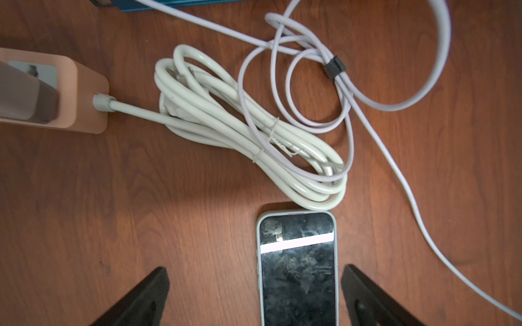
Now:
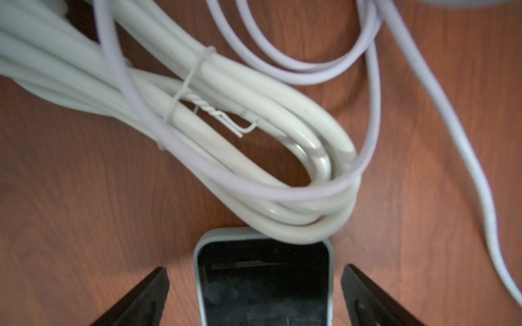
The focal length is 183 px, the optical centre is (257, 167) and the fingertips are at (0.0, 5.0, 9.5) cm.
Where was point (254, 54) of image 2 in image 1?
[294, 119]
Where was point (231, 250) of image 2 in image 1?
[278, 220]
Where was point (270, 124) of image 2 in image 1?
[303, 151]
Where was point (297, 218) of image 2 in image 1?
[317, 196]
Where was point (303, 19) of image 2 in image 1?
[314, 102]
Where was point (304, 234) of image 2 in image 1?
[321, 205]
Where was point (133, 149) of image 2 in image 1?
[223, 165]
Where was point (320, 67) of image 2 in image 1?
[324, 125]
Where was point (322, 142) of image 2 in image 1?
[327, 159]
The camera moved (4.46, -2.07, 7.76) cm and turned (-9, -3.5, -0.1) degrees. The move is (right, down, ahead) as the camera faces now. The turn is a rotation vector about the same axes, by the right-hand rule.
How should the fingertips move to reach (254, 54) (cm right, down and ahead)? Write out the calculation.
In image 1: (294, 119)
Lens distortion: small
With the camera's turn undone = (294, 119) rotated by (9, 3.5, 0.1) degrees = (308, 86)
Shift in x = 308 - 254 = 54 px
Pixels from centre = 308 - 257 = 51 px
Depth = (focal length * move right - pixels from centre * move ahead) / shift = (183 * 4.46 - 51 * 7.76) / 54 = (816.18 - 395.76) / 54 = 420.42 / 54 = 7.8 cm
Right of the camera ~ -0.1 cm
Down from the camera ~ -4.5 cm
Offset = (right, down, depth) - fingertips = (-0.1, -4.5, 7.8) - (0.0, 5.0, 9.5) = (-0.1, -9.5, -1.7) cm
Between the fingers? no
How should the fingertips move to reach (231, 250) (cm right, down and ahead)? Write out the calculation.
In image 1: (278, 220)
Lens distortion: small
With the camera's turn undone = (278, 220) rotated by (9, 3.5, 0.1) degrees = (289, 190)
Shift in y = 190 - 250 = -60 px
Pixels from centre = 190 - 167 = 23 px
Depth = (focal length * move down - pixels from centre * move ahead) / shift = (183 * (-2.07) - 23 * 7.76) / (-60) = (-378.81 - 178.48) / (-60) = -557.29 / (-60) = 9.3 cm
Right of the camera ~ -1.3 cm
Down from the camera ~ 3.9 cm
Offset = (right, down, depth) - fingertips = (-1.3, 3.9, 9.3) - (0.0, 5.0, 9.5) = (-1.3, -1.1, -0.2) cm
Between the fingers? maybe
